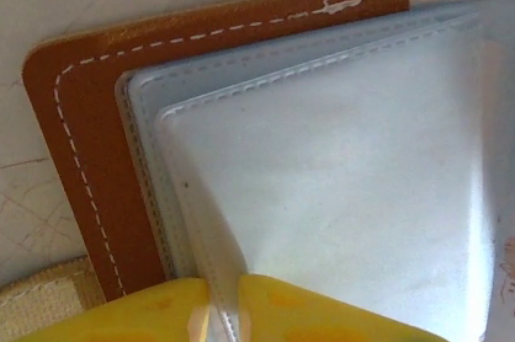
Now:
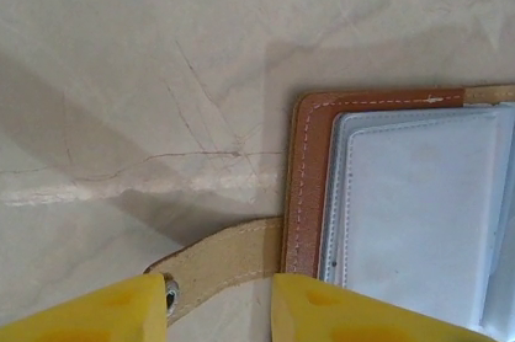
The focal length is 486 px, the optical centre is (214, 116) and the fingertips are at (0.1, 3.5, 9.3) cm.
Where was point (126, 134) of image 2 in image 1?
out of view
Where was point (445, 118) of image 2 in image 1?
[364, 46]
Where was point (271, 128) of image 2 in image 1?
[8, 120]
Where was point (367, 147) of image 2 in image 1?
[201, 133]
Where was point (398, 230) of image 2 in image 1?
[311, 247]
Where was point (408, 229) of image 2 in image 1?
[329, 243]
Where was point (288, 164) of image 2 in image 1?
[59, 177]
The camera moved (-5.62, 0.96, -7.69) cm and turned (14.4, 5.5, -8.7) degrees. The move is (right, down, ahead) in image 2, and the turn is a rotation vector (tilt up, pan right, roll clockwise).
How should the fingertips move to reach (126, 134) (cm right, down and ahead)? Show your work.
In image 1: out of view, so can't triangulate
Estimated depth ~ 13.4 cm
Right of the camera = (x - centre x) * depth / focal length = (126 - 214) * 13.4 / 486 = -2.4 cm
Down from the camera = (y - centre y) * depth / focal length = (134 - 116) * 13.4 / 486 = 0.5 cm
Offset = (right, down, depth) - fingertips = (-2.4, 0.5, 13.4) - (0.1, 3.5, 9.3) = (-2.5, -3.0, 4.1) cm
Between the fingers? no
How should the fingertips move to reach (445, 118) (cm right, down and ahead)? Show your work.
In image 1: (364, 46)
Lens distortion: small
Corrected for the turn = (364, 46) rotated by (-14.4, -5.5, 8.7) degrees = (314, 188)
Parallax in x = 314 - 445 = -131 px
Pixels from centre = 314 - 214 = 100 px
Depth = (focal length * move right - pixels from centre * move ahead) / parallax = (486 * (-5.62) - 100 * (-7.69)) / (-131) = (-2731.32 - (-769)) / (-131) = -1962.32 / (-131) = 15.0 cm
Right of the camera = (x - centre x) * depth / focal length = (445 - 214) * 15.0 / 486 = 7.1 cm
Down from the camera = (y - centre y) * depth / focal length = (118 - 116) * 15.0 / 486 = 0.1 cm
Offset = (right, down, depth) - fingertips = (7.1, 0.1, 15.0) - (0.1, 3.5, 9.3) = (7.0, -3.4, 5.7) cm
Between the fingers? no
